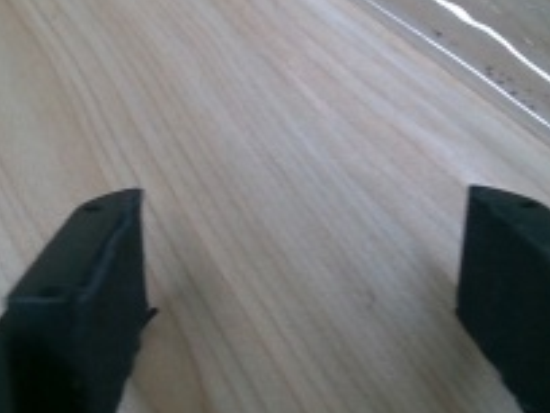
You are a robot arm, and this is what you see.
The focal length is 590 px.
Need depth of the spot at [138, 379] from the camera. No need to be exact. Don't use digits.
Ten centimetres
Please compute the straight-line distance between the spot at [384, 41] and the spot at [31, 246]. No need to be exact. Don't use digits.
Nine centimetres
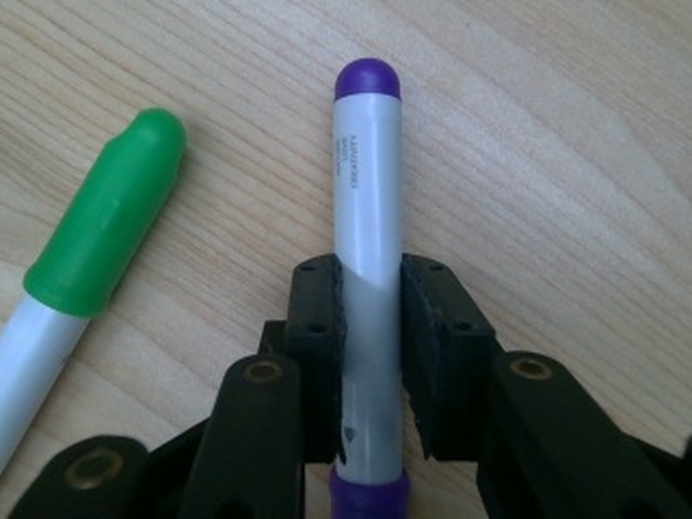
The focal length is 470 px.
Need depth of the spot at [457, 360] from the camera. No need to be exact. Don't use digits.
Seven centimetres
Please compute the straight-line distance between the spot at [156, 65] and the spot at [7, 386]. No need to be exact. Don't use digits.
Eight centimetres
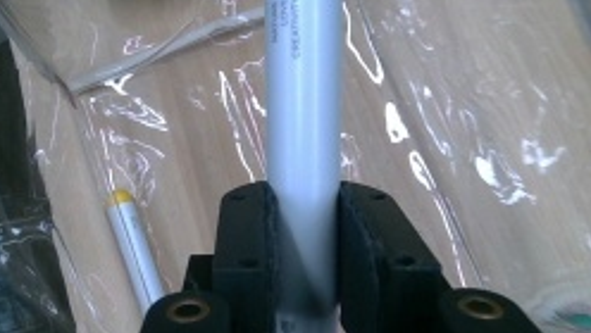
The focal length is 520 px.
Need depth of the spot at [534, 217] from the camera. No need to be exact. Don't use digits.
Thirty-three centimetres
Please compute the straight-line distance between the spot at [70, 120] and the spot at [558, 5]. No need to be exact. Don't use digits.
Thirty-three centimetres
